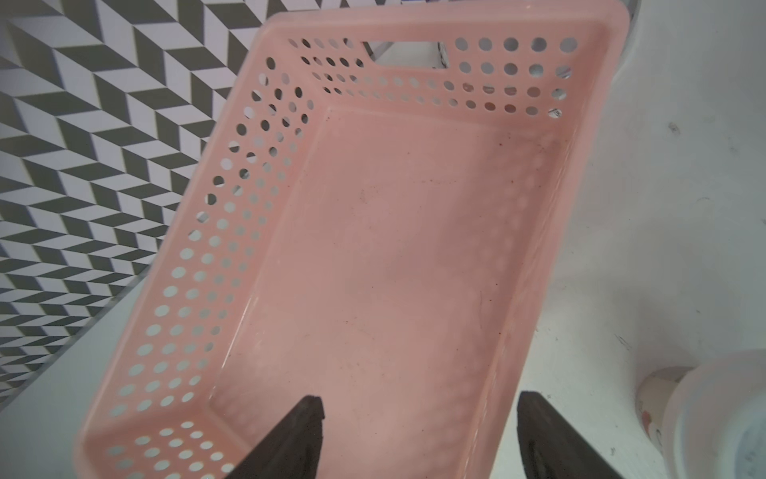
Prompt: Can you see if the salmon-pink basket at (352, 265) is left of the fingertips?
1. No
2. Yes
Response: 2

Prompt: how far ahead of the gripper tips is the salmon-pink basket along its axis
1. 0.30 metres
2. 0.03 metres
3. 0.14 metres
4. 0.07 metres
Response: 3

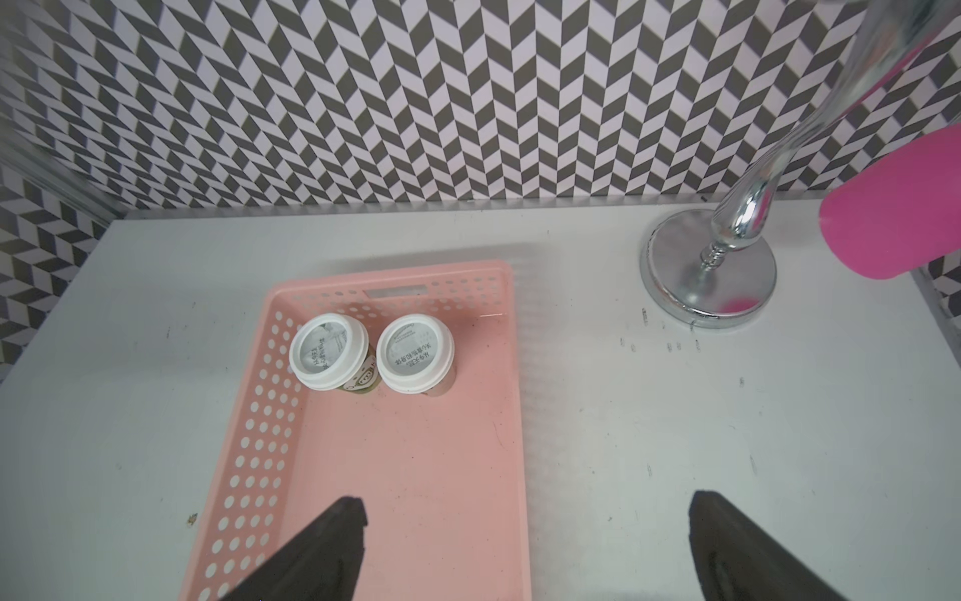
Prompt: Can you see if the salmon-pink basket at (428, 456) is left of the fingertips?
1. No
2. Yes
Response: 2

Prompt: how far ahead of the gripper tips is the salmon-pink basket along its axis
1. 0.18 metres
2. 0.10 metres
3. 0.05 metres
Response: 1

